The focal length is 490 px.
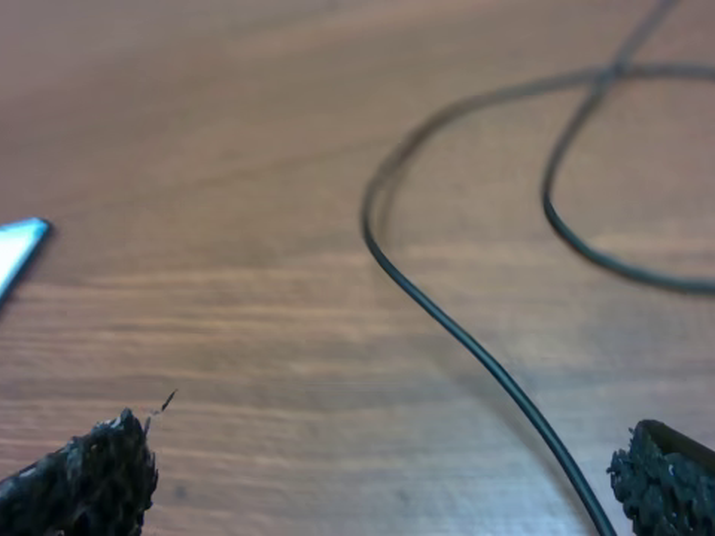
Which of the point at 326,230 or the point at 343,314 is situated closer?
the point at 343,314

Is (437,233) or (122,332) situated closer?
(437,233)

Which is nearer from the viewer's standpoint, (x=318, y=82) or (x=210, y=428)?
(x=210, y=428)

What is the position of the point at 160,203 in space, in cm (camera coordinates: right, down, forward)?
(-14.3, -4.7, 36.4)

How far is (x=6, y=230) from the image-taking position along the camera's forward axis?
38.7 centimetres

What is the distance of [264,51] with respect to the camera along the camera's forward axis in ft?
1.642

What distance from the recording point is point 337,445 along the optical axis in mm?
199

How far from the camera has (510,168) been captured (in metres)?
0.276

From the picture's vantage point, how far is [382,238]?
10.62 inches

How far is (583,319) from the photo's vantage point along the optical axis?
20.1 centimetres

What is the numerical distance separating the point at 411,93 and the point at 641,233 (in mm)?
208

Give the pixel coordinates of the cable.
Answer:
[444, 320]

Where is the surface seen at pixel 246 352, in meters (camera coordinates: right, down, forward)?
(-0.055, 0.042, 0.247)

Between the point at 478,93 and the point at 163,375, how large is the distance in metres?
0.271

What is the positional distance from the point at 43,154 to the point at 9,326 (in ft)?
0.778

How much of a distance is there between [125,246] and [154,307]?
0.244 feet

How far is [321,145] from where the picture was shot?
351mm

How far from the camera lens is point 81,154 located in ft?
1.514
